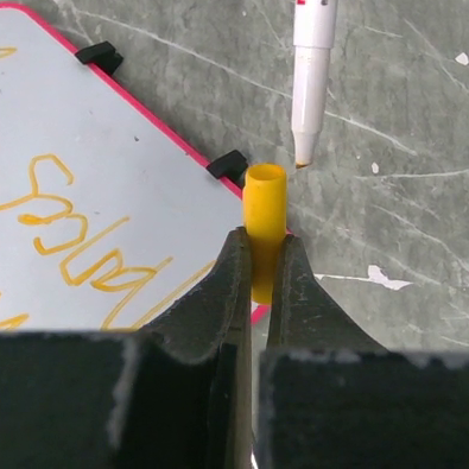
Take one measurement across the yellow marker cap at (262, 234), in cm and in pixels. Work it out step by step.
Physical size ~ 1.0 cm
Opposite edges: (247, 234), (285, 234)
Apparent size = 285 - 247 = 38 px
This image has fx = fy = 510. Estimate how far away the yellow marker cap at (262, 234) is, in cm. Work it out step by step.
Distance = focal length * physical size / apparent size = 510 * 1.0 / 38 = 13.4 cm
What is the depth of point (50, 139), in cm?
37.7
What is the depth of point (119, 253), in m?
0.34
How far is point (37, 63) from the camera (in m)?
0.41
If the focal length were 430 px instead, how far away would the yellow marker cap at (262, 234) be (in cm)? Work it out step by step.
Distance = focal length * physical size / apparent size = 430 * 1.0 / 38 = 11.3 cm
